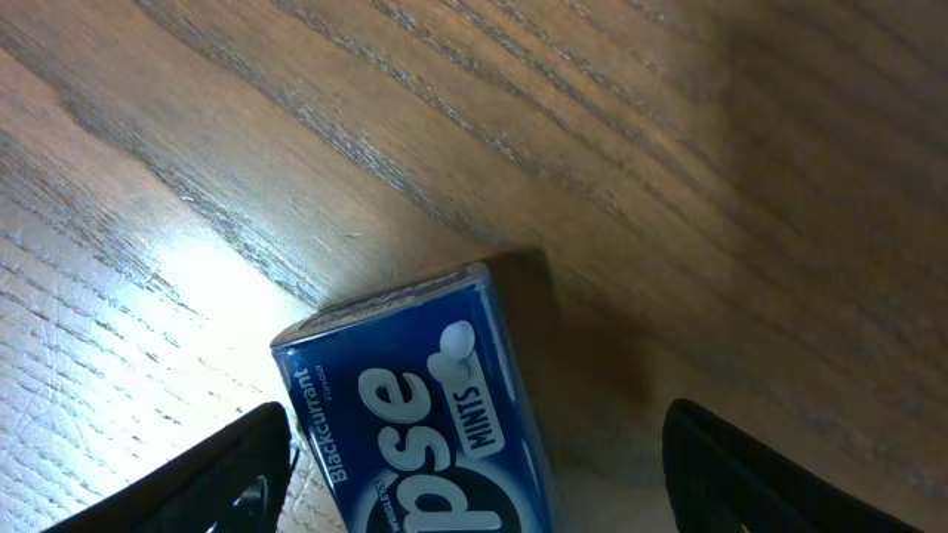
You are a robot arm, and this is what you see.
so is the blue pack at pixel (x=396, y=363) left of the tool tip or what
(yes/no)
yes
